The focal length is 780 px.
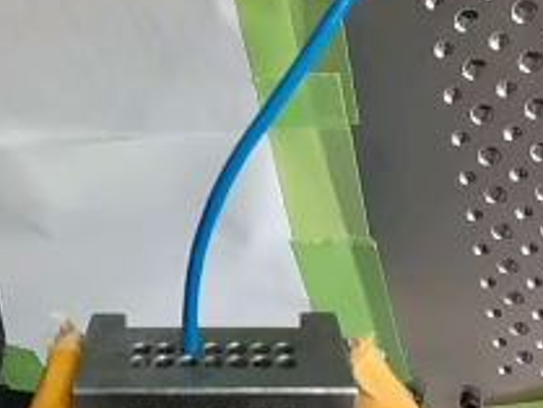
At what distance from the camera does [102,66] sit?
37.9 cm

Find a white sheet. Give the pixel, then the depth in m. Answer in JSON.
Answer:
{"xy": [35, 79], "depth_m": 0.405}

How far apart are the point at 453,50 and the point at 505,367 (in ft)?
0.600

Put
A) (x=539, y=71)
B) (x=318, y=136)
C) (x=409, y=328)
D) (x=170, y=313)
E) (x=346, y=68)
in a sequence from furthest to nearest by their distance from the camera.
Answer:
(x=170, y=313), (x=409, y=328), (x=318, y=136), (x=346, y=68), (x=539, y=71)

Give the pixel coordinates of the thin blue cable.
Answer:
(235, 167)

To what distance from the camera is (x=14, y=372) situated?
0.588 m

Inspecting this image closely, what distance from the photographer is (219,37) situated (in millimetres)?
342

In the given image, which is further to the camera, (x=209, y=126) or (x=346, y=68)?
(x=209, y=126)

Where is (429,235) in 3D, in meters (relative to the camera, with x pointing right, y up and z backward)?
(0.073, -0.015, -0.371)

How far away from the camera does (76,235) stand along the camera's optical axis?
0.474m

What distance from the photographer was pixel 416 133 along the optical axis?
0.340 metres

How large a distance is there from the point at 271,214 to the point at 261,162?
0.031 meters

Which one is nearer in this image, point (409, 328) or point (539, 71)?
point (539, 71)

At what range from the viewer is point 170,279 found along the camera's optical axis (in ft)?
1.498

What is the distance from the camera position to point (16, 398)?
0.608 meters

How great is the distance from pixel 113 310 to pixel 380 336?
179 mm

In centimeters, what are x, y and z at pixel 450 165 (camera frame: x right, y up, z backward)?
(7.6, 1.6, -34.4)

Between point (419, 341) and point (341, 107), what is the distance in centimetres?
14.4

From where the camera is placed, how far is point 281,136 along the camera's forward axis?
36.3 centimetres
